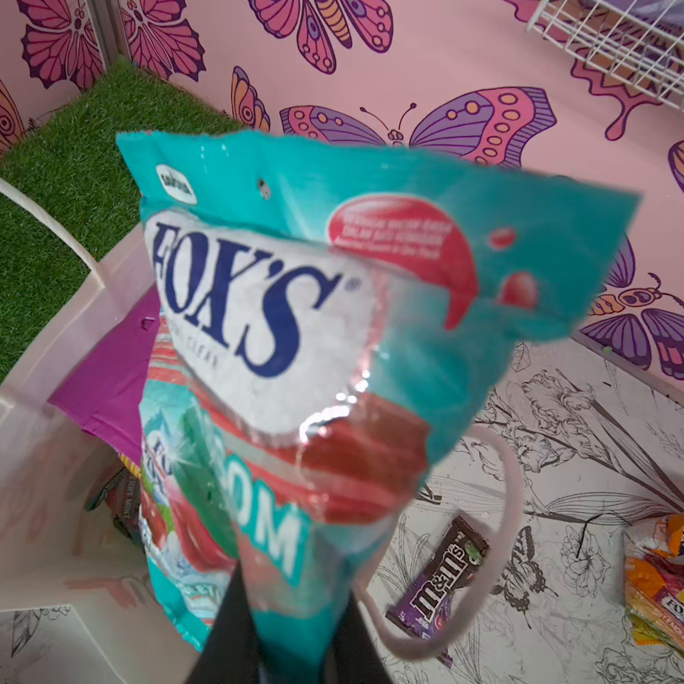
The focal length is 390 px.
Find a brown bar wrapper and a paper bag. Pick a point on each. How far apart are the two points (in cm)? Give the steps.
Brown bar wrapper: pixel (442, 585), depth ≈ 37.6 cm
Paper bag: pixel (15, 502), depth ≈ 19.4 cm
Offset in the image plane ≈ 32.6 cm
Depth offset = 37.6 - 19.4 = 18.2 cm
Distance = √(offset in the image plane² + depth offset²) = √(32.6² + 18.2²) = 37.3 cm
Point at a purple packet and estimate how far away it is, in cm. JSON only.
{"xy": [109, 378], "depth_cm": 20.5}
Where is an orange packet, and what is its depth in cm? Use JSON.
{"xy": [677, 579], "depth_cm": 37.6}
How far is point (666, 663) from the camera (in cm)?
39.5
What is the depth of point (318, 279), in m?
0.067
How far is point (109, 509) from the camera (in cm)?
32.5
